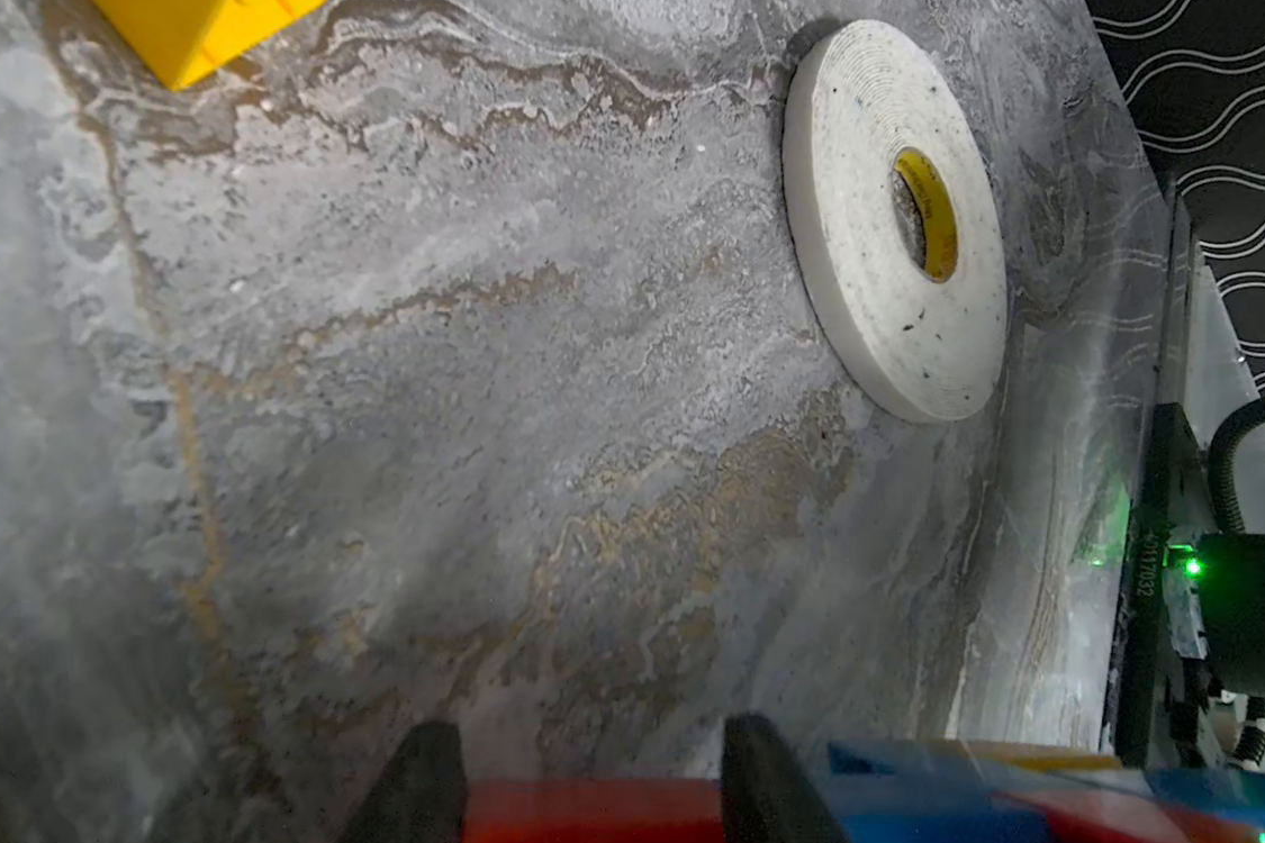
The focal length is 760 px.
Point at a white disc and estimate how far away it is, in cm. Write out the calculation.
Position in the image: (874, 133)
Edges: (850, 24), (939, 420)
Span in pixels = √((939 − 850)² + (420 − 24)²) = 406 px
Actual span ≈ 11.5 cm
Depth = focal length × actual span ÷ span in pixels = 760 × 11.5 ÷ 406 = 21.5 cm
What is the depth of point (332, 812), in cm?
10.7
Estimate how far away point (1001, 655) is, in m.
0.244
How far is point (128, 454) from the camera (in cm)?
9.9
